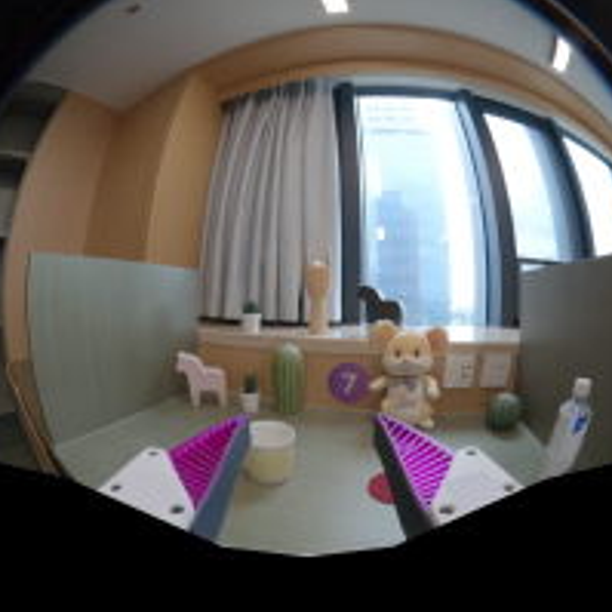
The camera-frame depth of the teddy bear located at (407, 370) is 22.1 inches.
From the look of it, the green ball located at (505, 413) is 18.0 inches from the camera.
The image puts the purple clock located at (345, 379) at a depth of 27.7 inches.
